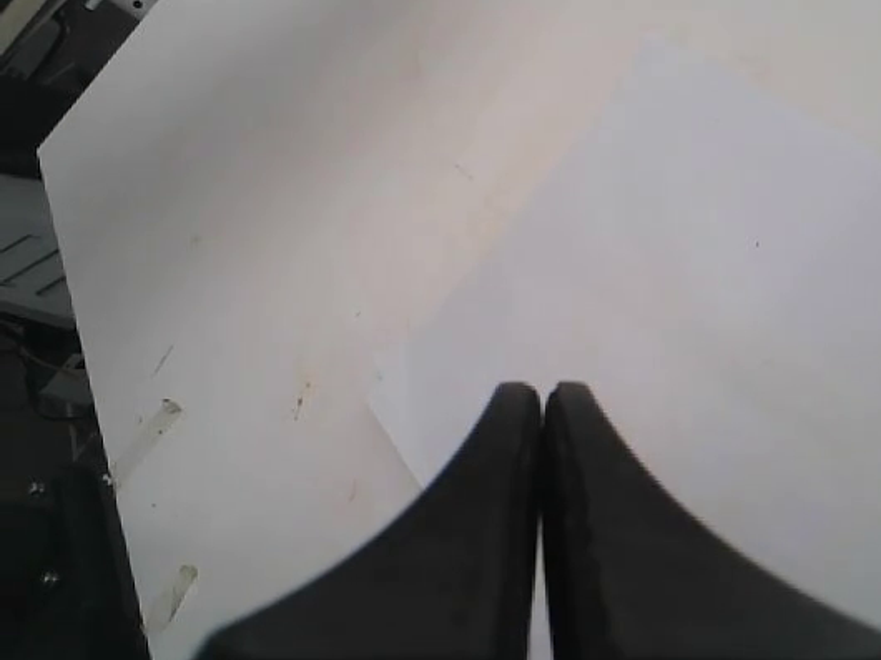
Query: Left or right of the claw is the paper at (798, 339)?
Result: right
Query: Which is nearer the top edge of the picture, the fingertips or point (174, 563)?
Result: the fingertips
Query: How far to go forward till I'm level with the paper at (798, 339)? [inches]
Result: about 7.0 inches
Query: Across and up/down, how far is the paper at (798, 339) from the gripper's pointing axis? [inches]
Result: 4.0 inches right, 2.5 inches down
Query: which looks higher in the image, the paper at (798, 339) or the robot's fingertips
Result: the paper at (798, 339)
